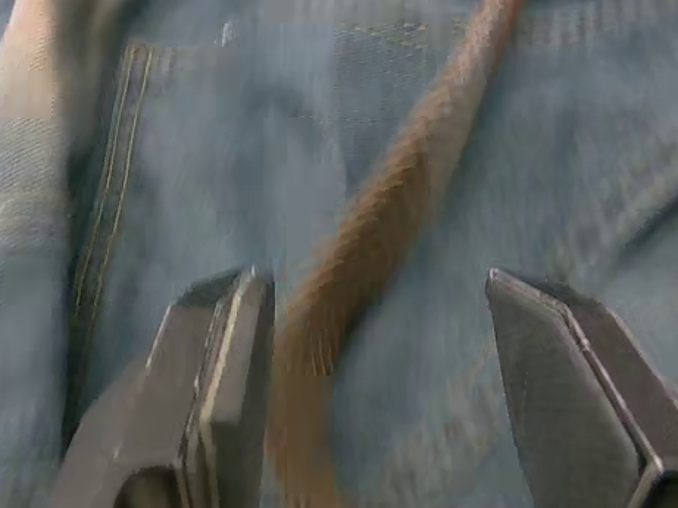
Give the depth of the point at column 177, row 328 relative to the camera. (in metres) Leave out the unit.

0.071

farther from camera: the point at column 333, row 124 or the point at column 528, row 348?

point at column 333, row 124

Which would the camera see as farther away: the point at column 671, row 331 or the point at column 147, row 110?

point at column 147, row 110

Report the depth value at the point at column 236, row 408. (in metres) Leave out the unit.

0.061

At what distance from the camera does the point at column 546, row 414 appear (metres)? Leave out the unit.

0.076

